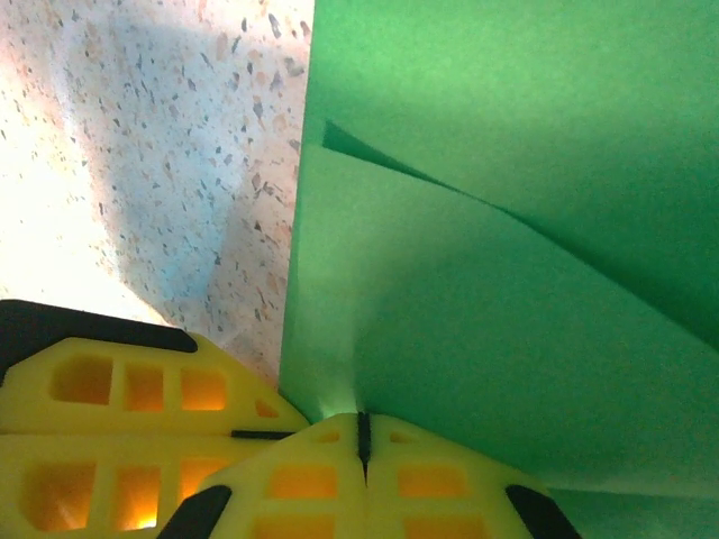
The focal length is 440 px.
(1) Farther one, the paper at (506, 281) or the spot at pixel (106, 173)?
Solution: The spot at pixel (106, 173)
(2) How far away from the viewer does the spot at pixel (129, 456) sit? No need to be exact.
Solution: 8 centimeters
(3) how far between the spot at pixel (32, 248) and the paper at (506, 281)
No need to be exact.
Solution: 22 centimeters
